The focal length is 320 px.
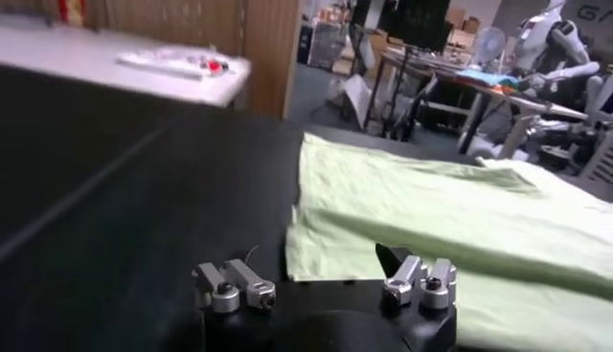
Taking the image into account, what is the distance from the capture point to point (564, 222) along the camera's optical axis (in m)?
0.423

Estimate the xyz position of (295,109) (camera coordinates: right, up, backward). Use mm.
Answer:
(-128, 750, -3489)

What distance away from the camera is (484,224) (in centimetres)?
37.7

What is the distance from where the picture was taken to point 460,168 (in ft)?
1.694

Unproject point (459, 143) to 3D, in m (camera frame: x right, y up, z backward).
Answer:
(1.478, 0.323, -3.043)

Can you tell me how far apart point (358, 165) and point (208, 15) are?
107.0cm

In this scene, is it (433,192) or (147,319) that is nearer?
(147,319)

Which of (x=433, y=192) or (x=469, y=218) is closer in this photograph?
(x=469, y=218)

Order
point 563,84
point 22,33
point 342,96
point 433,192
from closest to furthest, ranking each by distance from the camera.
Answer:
point 433,192, point 22,33, point 563,84, point 342,96

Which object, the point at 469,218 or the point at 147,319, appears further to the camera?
the point at 469,218

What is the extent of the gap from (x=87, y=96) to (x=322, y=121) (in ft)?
9.376

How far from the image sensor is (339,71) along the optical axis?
5950 mm

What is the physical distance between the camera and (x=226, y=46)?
1280 mm

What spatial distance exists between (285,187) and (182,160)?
0.129m

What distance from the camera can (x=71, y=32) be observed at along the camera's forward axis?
35.07 inches

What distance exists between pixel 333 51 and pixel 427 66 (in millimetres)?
3871

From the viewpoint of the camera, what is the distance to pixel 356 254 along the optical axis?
282mm

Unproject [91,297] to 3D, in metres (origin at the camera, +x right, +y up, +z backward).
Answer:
(-0.136, -0.076, -0.196)

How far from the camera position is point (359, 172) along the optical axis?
17.41 inches

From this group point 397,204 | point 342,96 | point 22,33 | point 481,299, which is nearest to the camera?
point 481,299

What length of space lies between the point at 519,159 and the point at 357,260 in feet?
9.406

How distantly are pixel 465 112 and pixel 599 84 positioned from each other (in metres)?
2.063

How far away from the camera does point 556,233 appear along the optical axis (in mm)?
390
